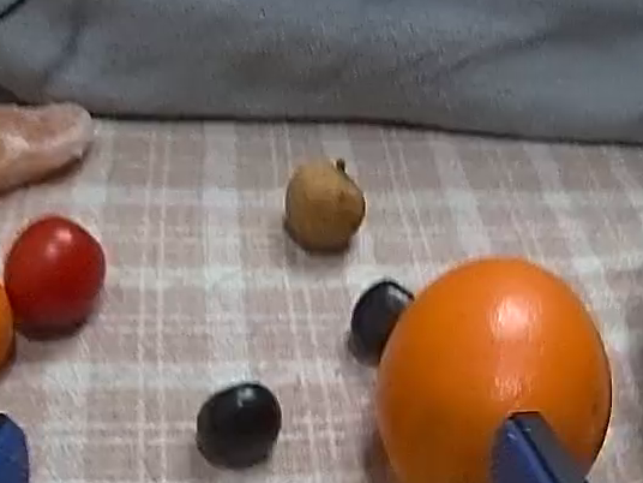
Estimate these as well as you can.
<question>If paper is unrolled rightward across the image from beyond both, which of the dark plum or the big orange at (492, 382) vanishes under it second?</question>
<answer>The big orange</answer>
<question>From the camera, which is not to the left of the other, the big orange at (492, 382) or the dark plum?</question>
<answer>The big orange</answer>
